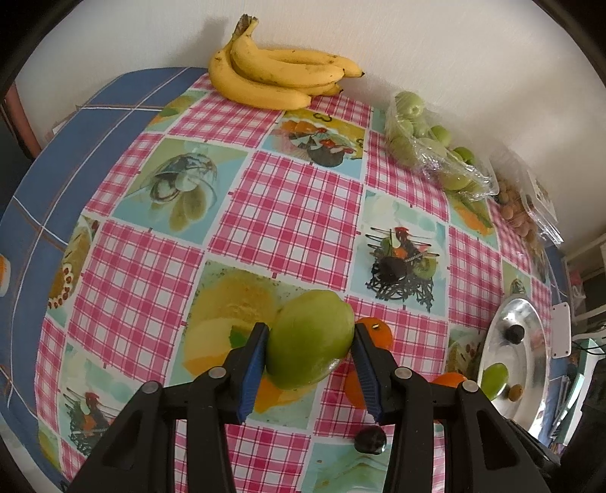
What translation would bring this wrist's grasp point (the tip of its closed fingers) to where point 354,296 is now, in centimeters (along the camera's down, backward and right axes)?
(-1.0, -6.4, 4.1)

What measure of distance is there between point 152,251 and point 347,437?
0.742 ft

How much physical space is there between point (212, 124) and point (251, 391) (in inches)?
11.06

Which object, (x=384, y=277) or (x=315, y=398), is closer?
(x=315, y=398)

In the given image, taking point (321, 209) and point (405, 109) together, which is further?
point (405, 109)

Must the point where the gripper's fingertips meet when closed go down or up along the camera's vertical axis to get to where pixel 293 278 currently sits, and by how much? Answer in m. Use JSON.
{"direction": "up", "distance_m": 0.025}

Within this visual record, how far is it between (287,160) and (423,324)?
0.704ft

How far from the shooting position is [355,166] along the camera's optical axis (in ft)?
0.794

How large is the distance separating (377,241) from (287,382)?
0.532ft

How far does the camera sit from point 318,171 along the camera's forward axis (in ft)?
0.752

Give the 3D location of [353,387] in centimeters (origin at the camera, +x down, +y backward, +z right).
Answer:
(8.6, -14.8, 3.3)

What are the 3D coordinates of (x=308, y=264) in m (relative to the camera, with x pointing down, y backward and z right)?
(-0.002, -0.195, 0.001)

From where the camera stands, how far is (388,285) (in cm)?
20.6

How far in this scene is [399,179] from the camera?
0.253m

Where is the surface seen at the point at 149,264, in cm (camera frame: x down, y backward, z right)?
(-0.3, -16.4, -13.3)

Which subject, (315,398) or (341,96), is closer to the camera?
(315,398)

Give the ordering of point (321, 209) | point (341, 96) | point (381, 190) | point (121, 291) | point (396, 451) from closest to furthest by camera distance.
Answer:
point (396, 451) < point (121, 291) < point (321, 209) < point (381, 190) < point (341, 96)

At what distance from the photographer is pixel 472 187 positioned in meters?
0.238

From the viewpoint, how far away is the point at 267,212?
0.666 ft

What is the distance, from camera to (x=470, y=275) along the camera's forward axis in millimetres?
234

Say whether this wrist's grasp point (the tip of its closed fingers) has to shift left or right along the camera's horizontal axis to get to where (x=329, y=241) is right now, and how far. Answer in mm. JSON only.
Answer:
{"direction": "right", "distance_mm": 20}

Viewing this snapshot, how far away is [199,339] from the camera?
0.157 meters

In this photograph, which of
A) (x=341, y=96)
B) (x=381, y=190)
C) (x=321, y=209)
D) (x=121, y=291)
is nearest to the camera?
(x=121, y=291)

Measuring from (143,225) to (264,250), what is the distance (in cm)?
11.8

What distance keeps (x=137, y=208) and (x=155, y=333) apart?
0.120 metres

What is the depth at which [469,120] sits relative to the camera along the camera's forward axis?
10.52 inches

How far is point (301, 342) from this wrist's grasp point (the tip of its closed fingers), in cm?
3.5
